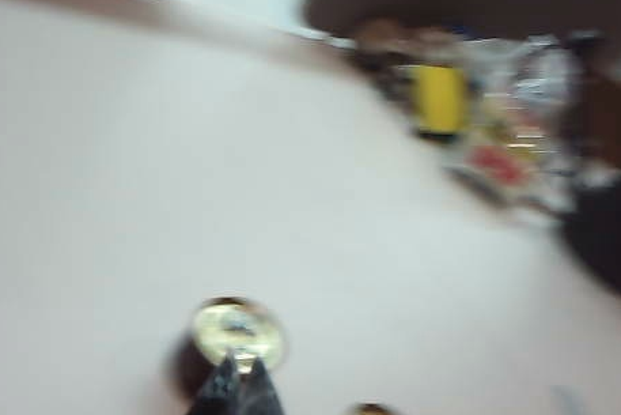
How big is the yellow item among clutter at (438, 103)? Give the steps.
Actual span ≈ 10.3 cm
Opposite edges: (438, 67), (438, 134)
Span in pixels = 134 - 67 = 67 px
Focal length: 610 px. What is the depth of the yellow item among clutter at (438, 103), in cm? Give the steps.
Distance = focal length × actual span / span in pixels = 610 × 10.3 / 67 = 93.8 cm
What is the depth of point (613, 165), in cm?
149.7
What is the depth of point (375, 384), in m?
0.44
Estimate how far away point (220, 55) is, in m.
0.76
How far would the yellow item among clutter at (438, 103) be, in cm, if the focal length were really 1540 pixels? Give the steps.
Distance = focal length × actual span / span in pixels = 1540 × 10.3 / 67 = 236.7 cm
